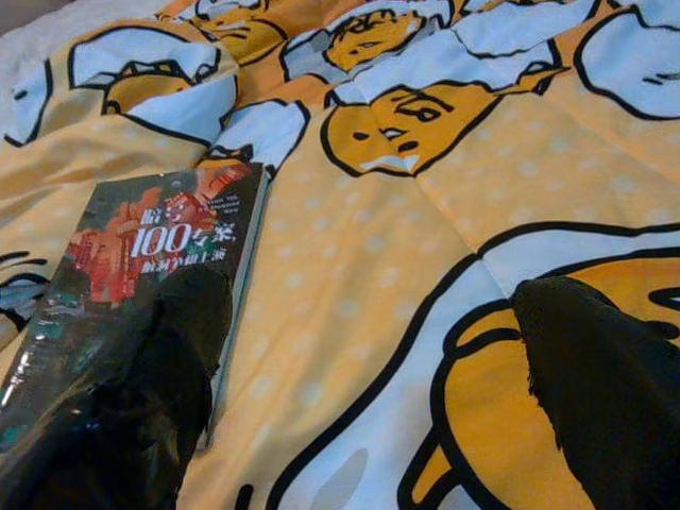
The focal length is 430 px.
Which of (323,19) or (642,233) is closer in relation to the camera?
(642,233)

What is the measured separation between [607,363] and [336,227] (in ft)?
0.654

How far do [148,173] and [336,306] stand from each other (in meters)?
0.214

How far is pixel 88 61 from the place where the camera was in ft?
1.347

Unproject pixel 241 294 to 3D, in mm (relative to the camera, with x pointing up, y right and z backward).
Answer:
(-24, -56, -248)

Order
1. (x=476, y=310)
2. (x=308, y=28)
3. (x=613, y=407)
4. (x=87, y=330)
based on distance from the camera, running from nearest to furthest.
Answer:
(x=613, y=407), (x=476, y=310), (x=87, y=330), (x=308, y=28)

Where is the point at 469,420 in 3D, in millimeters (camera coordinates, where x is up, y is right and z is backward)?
(-65, 51, -167)

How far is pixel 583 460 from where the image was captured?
0.077m

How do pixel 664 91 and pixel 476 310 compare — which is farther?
pixel 664 91

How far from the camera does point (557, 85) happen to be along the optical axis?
29.8 cm

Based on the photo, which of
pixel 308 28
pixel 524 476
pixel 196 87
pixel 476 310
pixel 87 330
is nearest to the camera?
pixel 524 476

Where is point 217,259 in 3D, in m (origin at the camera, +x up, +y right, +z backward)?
(-0.004, -0.076, -0.265)

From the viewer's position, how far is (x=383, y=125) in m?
0.327

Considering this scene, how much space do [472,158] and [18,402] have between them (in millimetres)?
303

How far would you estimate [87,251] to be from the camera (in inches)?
11.74

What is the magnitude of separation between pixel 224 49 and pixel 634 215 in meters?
0.407

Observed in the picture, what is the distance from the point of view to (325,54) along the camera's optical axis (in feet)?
1.527

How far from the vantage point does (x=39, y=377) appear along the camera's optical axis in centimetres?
24.7

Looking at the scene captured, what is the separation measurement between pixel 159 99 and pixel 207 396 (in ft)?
1.151

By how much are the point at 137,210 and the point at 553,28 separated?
14.47 inches

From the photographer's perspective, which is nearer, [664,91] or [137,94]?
[664,91]

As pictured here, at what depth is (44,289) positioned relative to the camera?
0.292 meters

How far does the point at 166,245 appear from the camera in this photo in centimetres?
28.7
